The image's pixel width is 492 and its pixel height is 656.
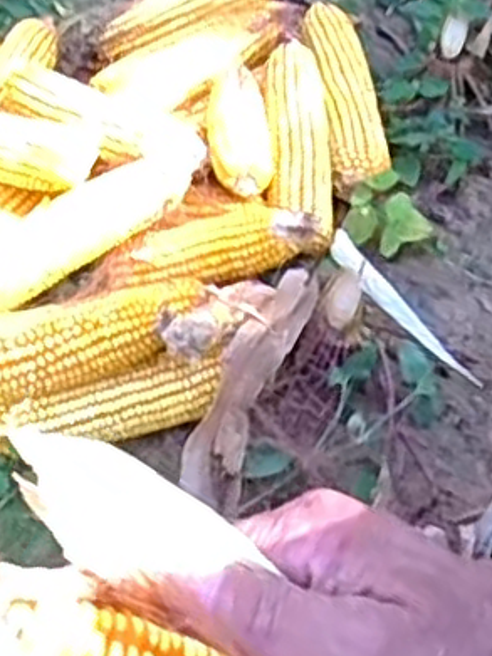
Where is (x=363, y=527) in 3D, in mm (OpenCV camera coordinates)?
(33, 55, 286)

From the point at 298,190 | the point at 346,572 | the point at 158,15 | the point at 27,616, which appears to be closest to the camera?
the point at 27,616

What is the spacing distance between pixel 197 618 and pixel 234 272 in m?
0.47

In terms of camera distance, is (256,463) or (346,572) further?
(256,463)

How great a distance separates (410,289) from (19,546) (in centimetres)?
33.9

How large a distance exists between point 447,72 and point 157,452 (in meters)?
0.40

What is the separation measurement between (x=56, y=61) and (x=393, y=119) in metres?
0.32

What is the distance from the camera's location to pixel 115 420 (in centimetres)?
69.7

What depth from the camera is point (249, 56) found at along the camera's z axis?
32.66 inches

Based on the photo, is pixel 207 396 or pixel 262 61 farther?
pixel 262 61

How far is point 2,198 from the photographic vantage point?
30.96 inches

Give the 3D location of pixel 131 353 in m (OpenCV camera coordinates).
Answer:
(-0.077, 0.016, 0.677)

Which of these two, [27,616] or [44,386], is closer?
[27,616]

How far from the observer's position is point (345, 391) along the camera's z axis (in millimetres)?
697

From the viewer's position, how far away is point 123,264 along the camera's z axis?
750 mm

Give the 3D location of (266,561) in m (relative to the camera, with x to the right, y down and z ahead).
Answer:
(0.006, 0.064, 0.286)

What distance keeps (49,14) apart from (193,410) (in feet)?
1.55

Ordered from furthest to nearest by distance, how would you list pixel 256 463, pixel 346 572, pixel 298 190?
pixel 298 190, pixel 256 463, pixel 346 572

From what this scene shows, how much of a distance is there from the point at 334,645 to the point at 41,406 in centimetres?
45.1

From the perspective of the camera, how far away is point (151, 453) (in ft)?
2.33

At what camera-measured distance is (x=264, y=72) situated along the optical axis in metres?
0.83

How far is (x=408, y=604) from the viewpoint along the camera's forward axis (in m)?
0.27

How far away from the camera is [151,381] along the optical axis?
0.69 meters
